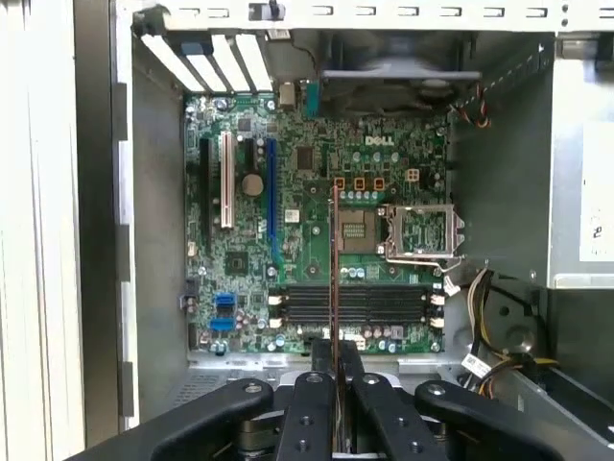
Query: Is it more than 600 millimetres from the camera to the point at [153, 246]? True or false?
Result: False.
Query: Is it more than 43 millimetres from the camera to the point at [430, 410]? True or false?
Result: True.
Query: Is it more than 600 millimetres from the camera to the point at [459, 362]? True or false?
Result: False.
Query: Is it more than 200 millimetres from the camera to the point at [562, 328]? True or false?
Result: True.
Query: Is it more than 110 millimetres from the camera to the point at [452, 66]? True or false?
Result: True.
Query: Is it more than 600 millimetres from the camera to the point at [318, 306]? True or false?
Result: False.
